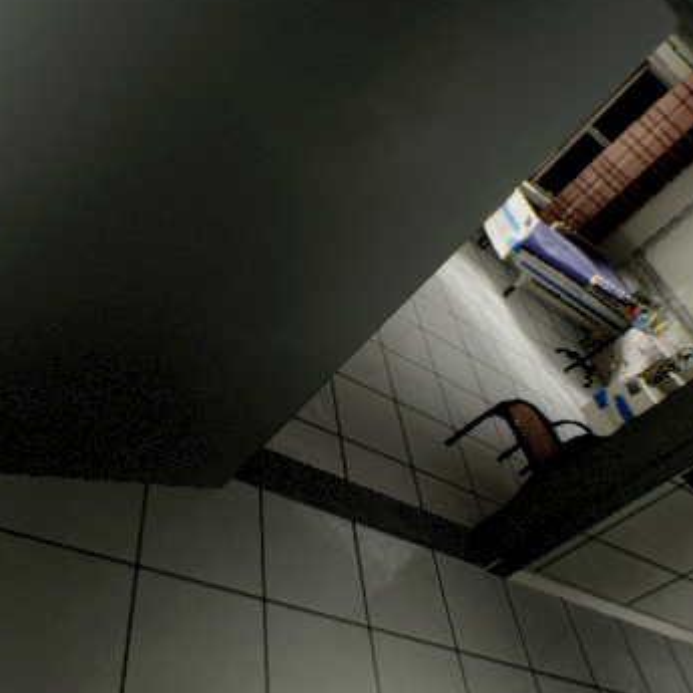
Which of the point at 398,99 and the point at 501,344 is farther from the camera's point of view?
the point at 501,344

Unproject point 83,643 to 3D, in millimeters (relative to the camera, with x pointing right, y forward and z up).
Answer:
(-762, 1773, -860)

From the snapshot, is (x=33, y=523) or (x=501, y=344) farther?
(x=501, y=344)

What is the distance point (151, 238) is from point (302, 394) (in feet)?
2.84

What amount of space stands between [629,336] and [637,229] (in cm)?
193

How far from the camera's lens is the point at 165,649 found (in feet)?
6.31

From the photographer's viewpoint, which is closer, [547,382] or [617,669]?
[617,669]

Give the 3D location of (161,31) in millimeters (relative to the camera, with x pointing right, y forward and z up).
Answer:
(-329, 1135, 553)

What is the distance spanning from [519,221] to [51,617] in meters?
5.64

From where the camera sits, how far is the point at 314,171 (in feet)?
4.86

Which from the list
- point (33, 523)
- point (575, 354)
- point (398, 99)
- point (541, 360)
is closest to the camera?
point (398, 99)

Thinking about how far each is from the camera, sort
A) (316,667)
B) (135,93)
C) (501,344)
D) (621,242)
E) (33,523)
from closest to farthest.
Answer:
(135,93) → (33,523) → (316,667) → (501,344) → (621,242)

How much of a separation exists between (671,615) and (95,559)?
356 cm

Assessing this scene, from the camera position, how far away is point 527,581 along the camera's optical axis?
345 centimetres

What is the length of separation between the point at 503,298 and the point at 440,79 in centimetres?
551

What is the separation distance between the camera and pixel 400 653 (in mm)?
2552

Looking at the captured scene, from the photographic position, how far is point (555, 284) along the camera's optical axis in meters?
6.68

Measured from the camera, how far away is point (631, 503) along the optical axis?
3.08m

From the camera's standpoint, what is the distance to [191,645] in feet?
6.52

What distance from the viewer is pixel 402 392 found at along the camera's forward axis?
4019 mm

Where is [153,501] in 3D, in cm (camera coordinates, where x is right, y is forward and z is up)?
(-70, 226, -56)

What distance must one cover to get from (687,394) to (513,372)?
2.68 meters

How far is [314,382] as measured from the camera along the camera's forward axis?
2.13 metres
